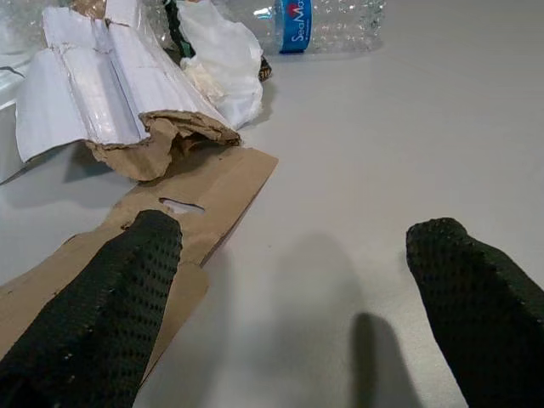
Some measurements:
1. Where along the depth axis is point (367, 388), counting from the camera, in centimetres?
10 centimetres.
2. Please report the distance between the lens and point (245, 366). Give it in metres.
0.10 metres.
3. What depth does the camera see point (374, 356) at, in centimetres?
11 centimetres.
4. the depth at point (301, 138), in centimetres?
20 centimetres.
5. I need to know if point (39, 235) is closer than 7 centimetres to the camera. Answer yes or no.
No.
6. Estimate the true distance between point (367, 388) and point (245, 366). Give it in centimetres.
4 centimetres.
